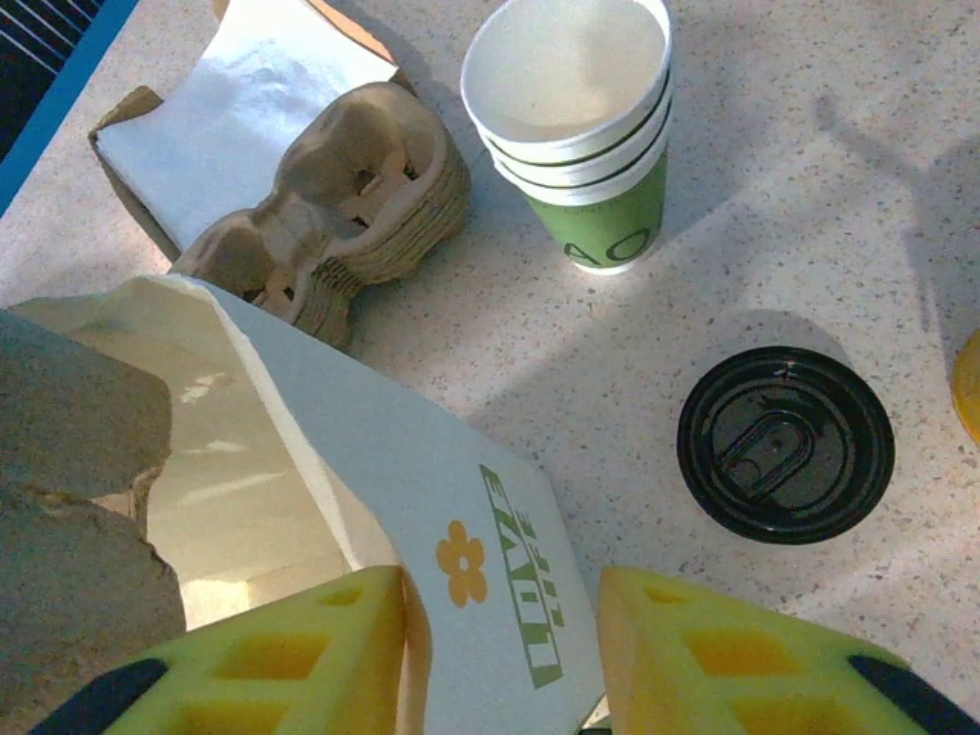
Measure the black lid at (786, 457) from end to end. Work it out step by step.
Real size ≈ 9.0 cm
Edge pixels: (786, 346), (786, 544)
Apparent size = 544 - 346 = 198 px
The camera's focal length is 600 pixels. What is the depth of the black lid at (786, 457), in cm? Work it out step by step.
Depth = focal length · real size / apparent size = 600 · 9.0 / 198 = 27.3 cm
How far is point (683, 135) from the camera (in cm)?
37.8
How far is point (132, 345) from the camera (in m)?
0.138
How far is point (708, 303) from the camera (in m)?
0.341
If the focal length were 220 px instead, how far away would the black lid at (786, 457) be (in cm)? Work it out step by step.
Depth = focal length · real size / apparent size = 220 · 9.0 / 198 = 10.0 cm
